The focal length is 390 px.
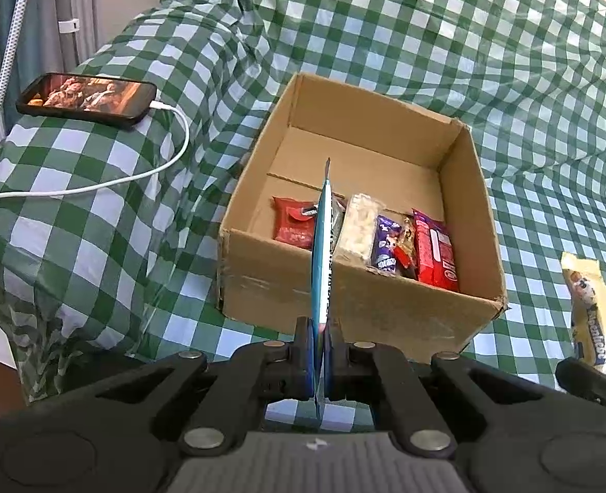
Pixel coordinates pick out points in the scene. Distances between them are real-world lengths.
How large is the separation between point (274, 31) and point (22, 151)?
540mm

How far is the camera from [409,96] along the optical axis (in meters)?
0.65

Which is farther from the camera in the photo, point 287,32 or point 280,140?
point 287,32

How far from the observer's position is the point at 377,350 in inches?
4.04

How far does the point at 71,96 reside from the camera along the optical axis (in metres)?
0.34

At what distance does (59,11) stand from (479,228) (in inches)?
35.15

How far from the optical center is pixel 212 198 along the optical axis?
0.51 m

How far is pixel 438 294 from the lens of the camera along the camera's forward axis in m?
0.33

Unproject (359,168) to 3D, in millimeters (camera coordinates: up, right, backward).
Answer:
(119, 86, -575)

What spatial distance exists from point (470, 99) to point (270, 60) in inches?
15.36

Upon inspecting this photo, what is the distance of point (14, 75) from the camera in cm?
60.6

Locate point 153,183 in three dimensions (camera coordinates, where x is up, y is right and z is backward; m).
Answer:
(0.065, -0.159, -0.384)

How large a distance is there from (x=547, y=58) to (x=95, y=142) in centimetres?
82.5

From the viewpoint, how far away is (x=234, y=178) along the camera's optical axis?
1.793ft

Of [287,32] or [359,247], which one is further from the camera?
[287,32]

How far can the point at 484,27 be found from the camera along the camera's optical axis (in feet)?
2.05

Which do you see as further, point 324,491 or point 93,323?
point 93,323

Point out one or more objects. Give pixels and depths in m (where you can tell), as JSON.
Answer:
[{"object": "open cardboard box", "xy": [361, 301], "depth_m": 0.348}, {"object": "pale bar", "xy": [355, 229], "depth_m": 0.452}, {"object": "red bar", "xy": [437, 257], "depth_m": 0.448}, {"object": "thin blue packet", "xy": [323, 260]}, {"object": "purple wrapper", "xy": [386, 244], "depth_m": 0.441}, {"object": "phone", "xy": [87, 100], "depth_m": 0.339}]
